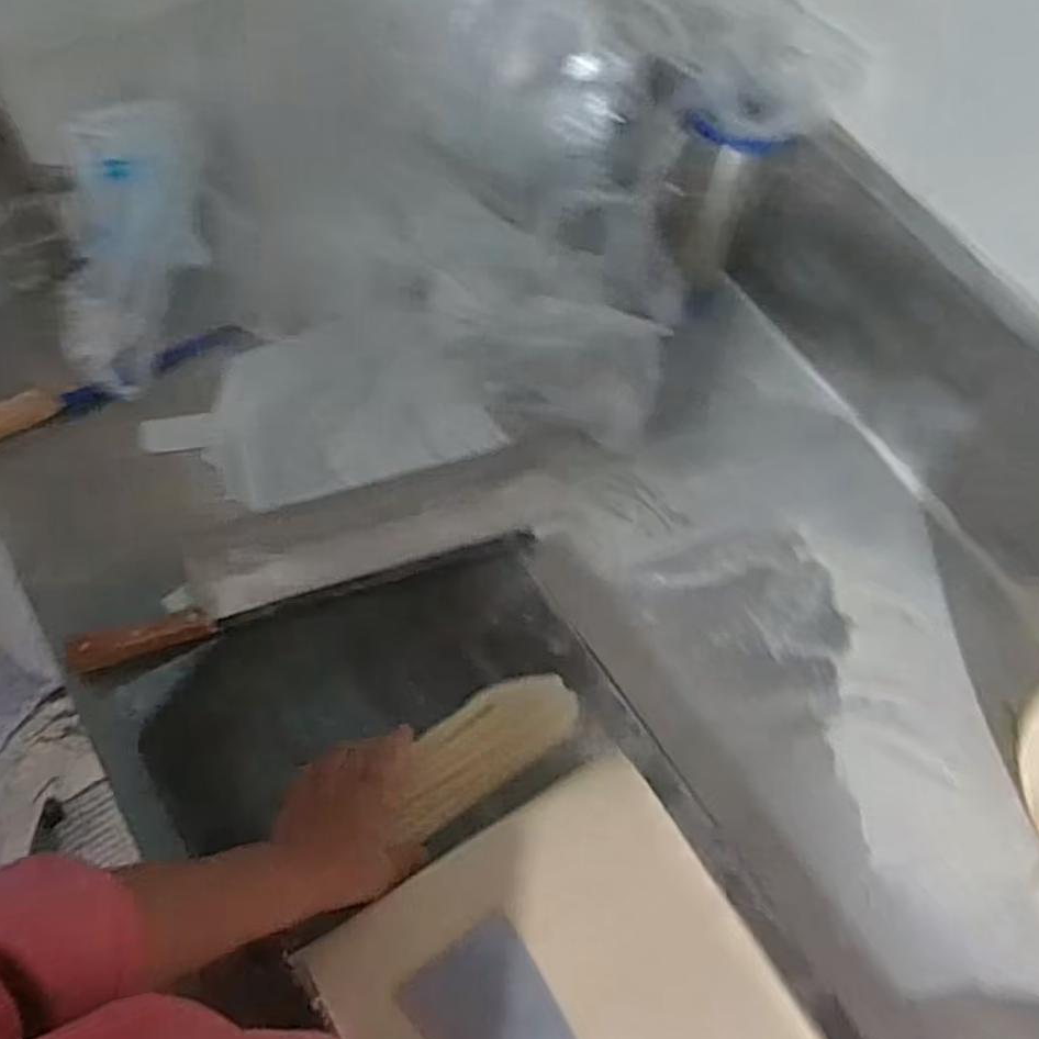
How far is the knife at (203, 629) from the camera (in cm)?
69.5
